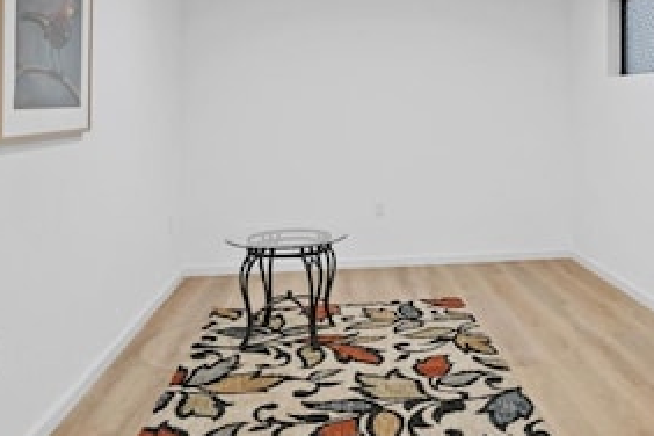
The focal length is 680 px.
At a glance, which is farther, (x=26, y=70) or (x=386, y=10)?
(x=386, y=10)

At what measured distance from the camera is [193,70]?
5.42 m

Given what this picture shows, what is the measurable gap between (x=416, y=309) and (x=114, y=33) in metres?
2.41

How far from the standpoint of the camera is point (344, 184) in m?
5.57

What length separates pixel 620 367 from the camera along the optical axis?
10.8 feet

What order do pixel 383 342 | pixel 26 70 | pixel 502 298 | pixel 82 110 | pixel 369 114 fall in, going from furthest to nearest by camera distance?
pixel 369 114 → pixel 502 298 → pixel 383 342 → pixel 82 110 → pixel 26 70

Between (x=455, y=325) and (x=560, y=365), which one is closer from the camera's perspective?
(x=560, y=365)

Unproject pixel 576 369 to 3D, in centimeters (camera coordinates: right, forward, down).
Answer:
(125, 332, 75)

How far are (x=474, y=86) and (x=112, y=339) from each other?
10.7ft

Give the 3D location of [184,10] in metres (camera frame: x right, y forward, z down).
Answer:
(-1.07, 5.35, -1.62)

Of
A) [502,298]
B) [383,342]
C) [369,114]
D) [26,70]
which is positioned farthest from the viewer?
[369,114]

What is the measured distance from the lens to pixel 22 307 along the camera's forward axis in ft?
9.22

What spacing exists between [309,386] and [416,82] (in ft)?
9.64

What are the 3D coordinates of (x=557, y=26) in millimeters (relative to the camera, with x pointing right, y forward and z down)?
(1964, 5385, -1626)

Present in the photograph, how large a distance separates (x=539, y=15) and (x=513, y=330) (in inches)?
112

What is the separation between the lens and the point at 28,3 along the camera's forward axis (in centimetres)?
269

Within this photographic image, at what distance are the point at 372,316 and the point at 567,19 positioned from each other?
3.05 metres

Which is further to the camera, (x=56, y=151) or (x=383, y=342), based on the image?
(x=383, y=342)

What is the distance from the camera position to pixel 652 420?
275 centimetres

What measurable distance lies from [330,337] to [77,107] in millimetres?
1794

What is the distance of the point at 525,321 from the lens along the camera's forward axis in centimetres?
410

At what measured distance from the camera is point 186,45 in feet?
17.7

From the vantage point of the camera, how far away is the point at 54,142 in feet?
10.0
